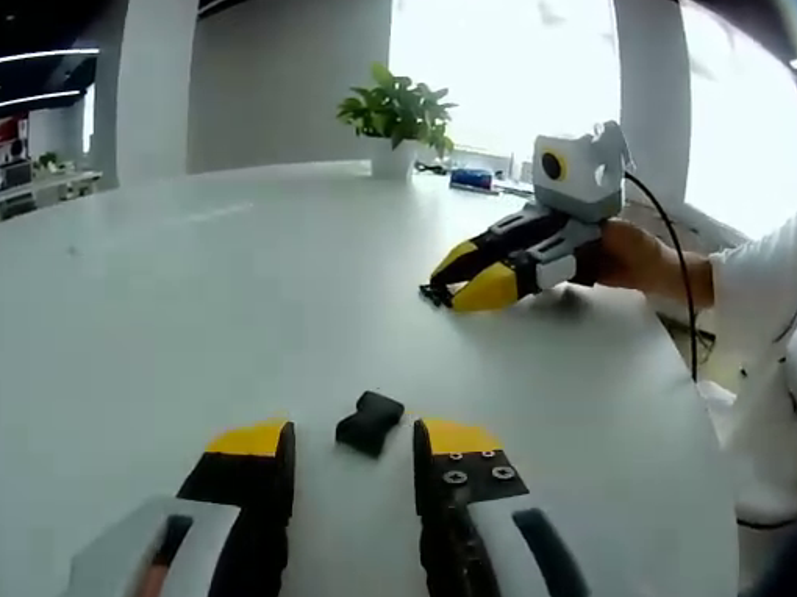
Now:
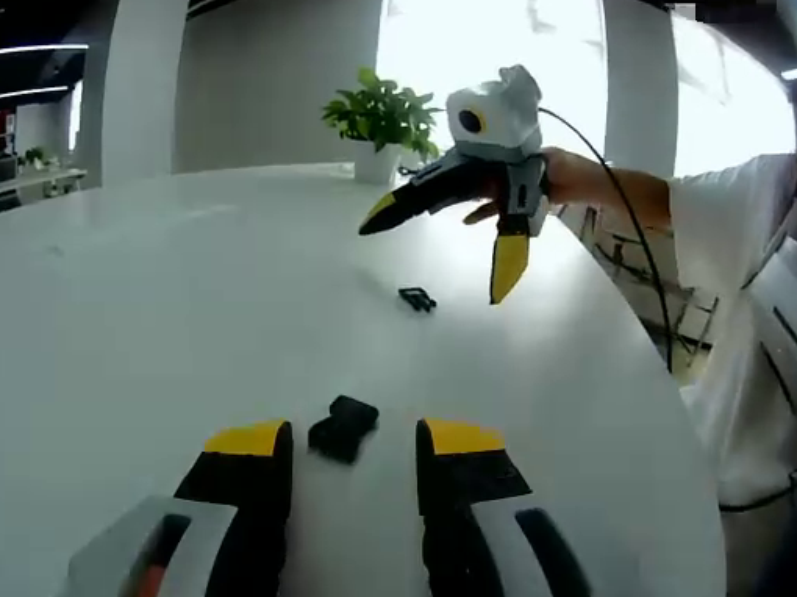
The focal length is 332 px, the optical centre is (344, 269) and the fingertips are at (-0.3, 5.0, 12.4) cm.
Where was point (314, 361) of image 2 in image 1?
[333, 360]
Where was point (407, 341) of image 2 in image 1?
[428, 338]
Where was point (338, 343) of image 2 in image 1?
[361, 340]
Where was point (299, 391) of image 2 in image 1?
[320, 389]
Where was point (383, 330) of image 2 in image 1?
[404, 328]
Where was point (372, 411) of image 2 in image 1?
[398, 407]
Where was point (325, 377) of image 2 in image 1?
[346, 374]
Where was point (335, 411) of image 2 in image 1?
[361, 407]
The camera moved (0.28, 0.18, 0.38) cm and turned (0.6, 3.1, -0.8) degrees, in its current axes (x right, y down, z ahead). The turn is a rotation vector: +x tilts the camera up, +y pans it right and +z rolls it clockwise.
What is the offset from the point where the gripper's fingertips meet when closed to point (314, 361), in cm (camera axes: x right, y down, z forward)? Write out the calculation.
In image 1: (333, 360)
Lens distortion: small
Corrected for the turn = (333, 360) rotated by (-0.6, -3.1, 0.8) degrees = (314, 364)
Parallax in y = 364 - 361 = 3 px, too small to triangulate
Depth by eye: about 17.2 cm
Right of the camera = (x - centre x) * depth / focal length = (314 - 344) * 17.2 / 332 = -1.6 cm
Down from the camera = (y - centre y) * depth / focal length = (361 - 269) * 17.2 / 332 = 4.8 cm
Offset = (right, down, depth) - fingertips = (-1.6, 4.8, 17.2) - (-0.3, 5.0, 12.4) = (-1.3, -0.2, 4.8) cm
Would closing now pinch that exact spot? no
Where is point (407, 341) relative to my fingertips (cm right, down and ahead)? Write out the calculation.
In image 1: (428, 338)
Lens distortion: small
Corrected for the turn = (428, 338) rotated by (-0.6, -3.1, 0.8) degrees = (408, 342)
Parallax in x = 408 - 407 = 1 px, too small to triangulate
Depth by eye: about 19.7 cm
Right of the camera = (x - centre x) * depth / focal length = (407 - 344) * 19.7 / 332 = 3.7 cm
Down from the camera = (y - centre y) * depth / focal length = (341 - 269) * 19.7 / 332 = 4.3 cm
Offset = (right, down, depth) - fingertips = (3.7, 4.3, 19.7) - (-0.3, 5.0, 12.4) = (4.0, -0.7, 7.3) cm
Would closing now pinch that exact spot? no
